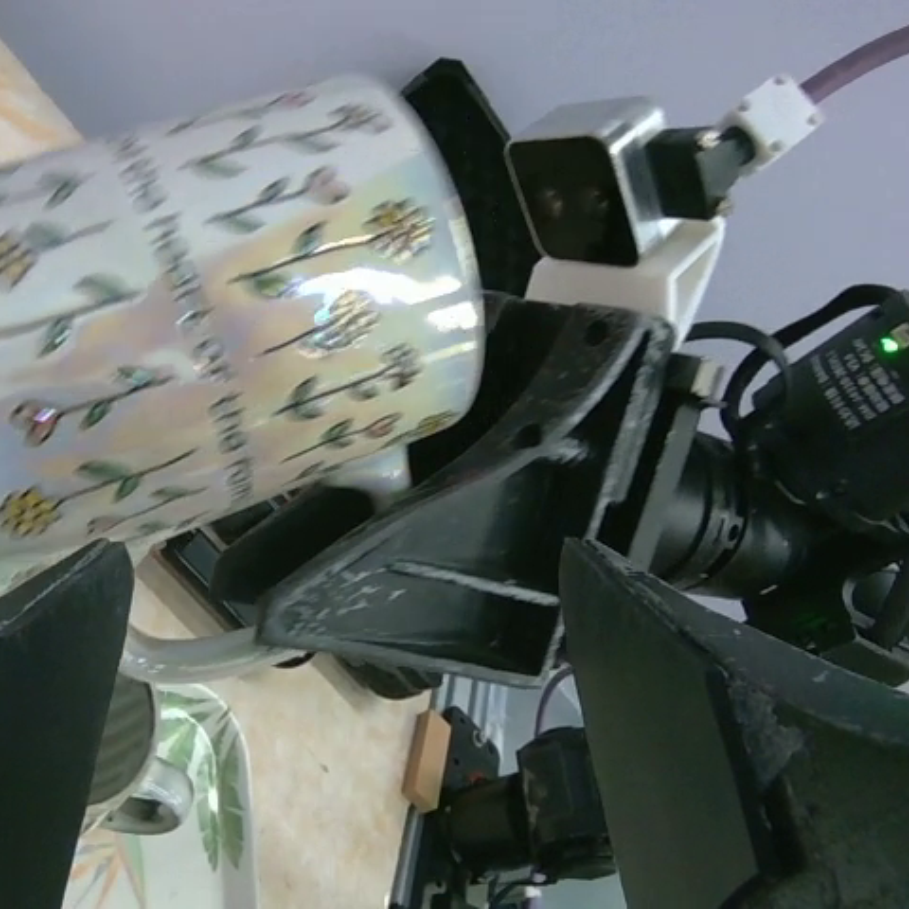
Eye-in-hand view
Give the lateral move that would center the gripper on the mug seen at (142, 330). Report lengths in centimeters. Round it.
Left by 3cm

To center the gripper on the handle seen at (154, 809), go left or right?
Left

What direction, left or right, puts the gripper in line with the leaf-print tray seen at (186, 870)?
Left

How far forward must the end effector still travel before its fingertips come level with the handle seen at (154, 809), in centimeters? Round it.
~4cm

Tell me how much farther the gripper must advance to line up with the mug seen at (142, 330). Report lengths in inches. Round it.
~1in

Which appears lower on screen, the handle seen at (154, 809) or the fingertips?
The handle seen at (154, 809)

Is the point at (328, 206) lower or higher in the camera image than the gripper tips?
Higher

